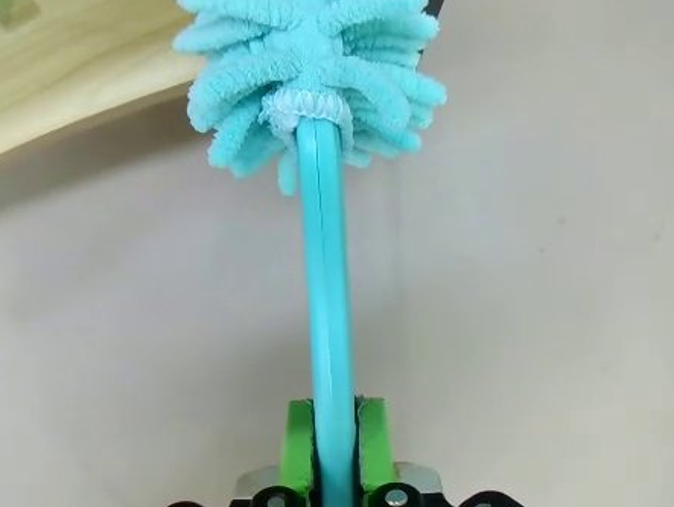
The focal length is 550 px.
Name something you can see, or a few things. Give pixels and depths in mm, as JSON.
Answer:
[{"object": "teal fluffy duster", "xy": [309, 37], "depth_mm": 118}]

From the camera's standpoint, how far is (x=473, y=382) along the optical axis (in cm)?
37.5

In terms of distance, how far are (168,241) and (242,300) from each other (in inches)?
2.64

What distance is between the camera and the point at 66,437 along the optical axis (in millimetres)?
376

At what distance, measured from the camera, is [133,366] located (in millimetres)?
375

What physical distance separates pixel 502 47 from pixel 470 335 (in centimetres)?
20.7

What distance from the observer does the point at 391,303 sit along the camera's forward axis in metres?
0.374

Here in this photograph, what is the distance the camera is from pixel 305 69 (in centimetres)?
11.8

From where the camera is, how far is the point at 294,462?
11.8 centimetres

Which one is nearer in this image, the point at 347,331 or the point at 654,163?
the point at 347,331

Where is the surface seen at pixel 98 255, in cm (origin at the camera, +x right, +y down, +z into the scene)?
(-17.2, 0.0, 37.4)

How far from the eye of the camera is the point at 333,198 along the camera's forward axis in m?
0.121

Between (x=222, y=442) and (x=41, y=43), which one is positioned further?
(x=222, y=442)

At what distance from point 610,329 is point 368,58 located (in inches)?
12.96

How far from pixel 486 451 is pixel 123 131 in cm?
35.0

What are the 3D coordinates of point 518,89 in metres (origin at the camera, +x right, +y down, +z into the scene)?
(0.130, -0.118, 0.370)

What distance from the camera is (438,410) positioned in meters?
0.375
